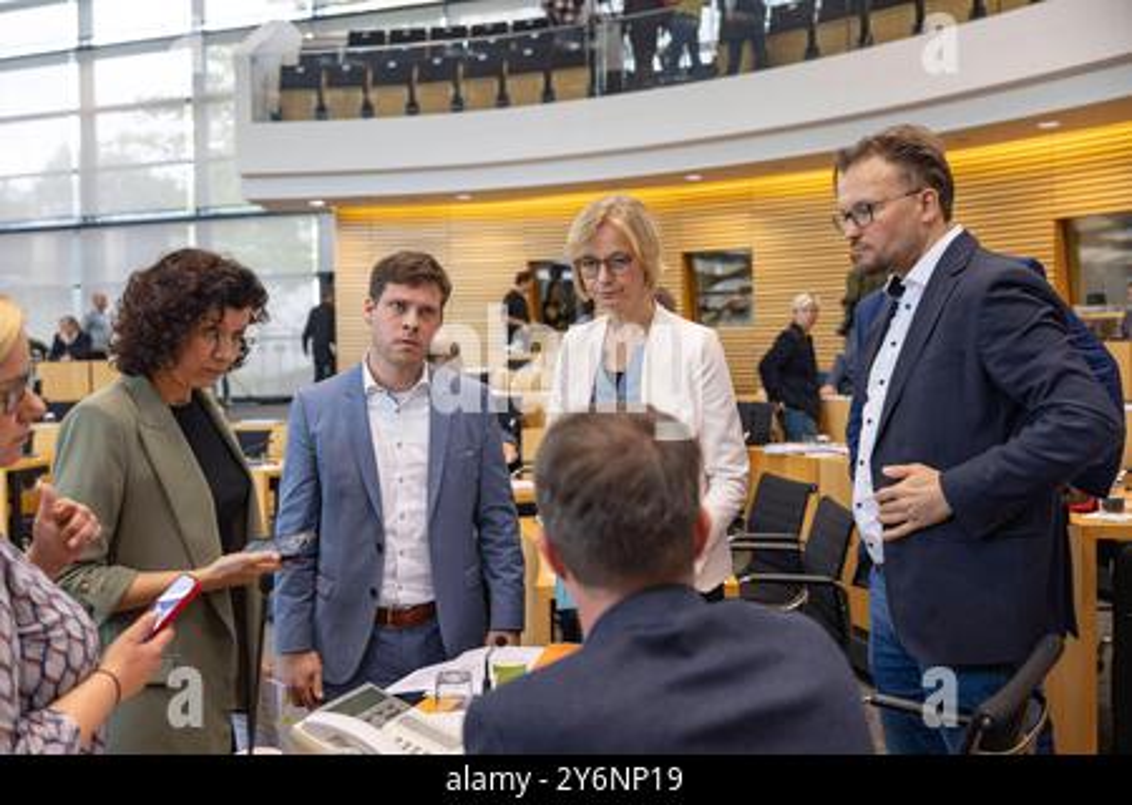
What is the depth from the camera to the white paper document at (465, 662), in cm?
233.0
